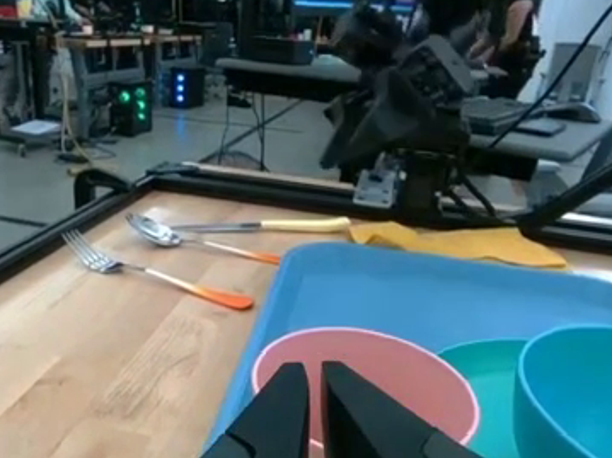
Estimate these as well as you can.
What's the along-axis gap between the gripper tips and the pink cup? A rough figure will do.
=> 10 cm
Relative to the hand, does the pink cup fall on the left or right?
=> right
